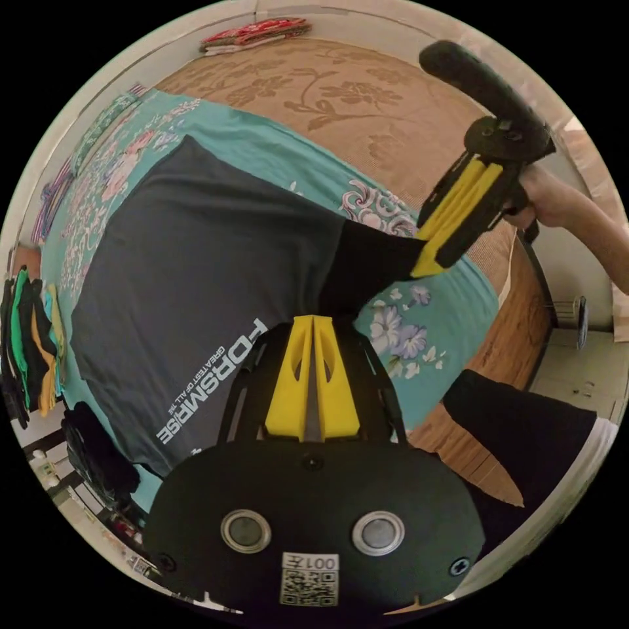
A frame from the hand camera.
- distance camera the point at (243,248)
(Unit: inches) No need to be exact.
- Estimated at 12 inches.
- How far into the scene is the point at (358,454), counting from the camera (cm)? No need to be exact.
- 5 centimetres.
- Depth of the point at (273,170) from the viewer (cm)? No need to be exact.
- Depth: 30 centimetres.
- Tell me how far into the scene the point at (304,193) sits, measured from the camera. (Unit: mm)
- 306 millimetres from the camera.
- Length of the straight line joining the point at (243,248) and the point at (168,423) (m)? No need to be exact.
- roughly 0.42 metres
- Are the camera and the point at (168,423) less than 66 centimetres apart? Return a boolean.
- True
